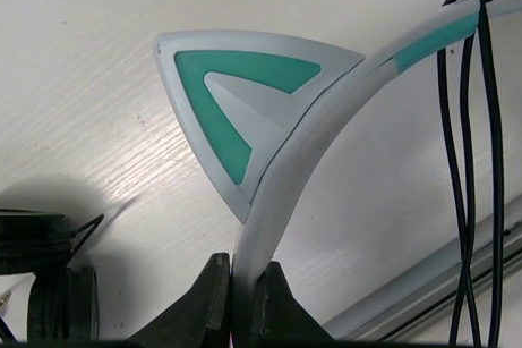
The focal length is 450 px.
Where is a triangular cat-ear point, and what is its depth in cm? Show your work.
Pixel: (241, 88)
Edge pixels: (160, 35), (291, 131)
Size in pixels = √((291 - 160)² + (131 - 35)²) = 162 px
Physical size ≈ 4.0 cm
Depth = focal length · physical size / size in pixels = 450 · 4.0 / 162 = 11.1 cm
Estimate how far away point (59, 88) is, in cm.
27.7
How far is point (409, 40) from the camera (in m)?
0.108
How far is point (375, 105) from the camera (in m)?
0.282
